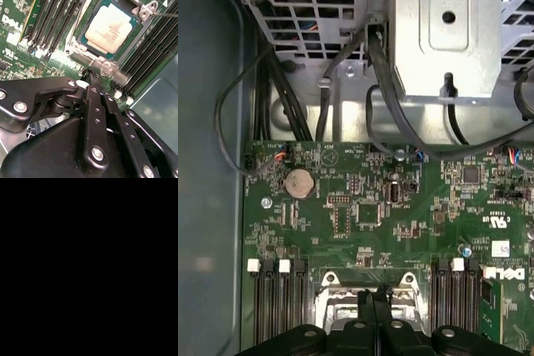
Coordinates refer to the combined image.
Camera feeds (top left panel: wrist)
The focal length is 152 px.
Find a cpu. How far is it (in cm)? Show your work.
Location: (111, 28)
Edge pixels: (93, 19), (124, 40)
Apparent size = √((124 − 93)² + (40 − 19)²) = 37 px
Real size ≈ 4.3 cm
Distance from the camera = focal length × real size / apparent size = 152 × 4.3 / 37 = 17.7 cm
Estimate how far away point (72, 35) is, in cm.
18.1
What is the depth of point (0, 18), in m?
0.176
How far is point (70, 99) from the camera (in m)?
0.117
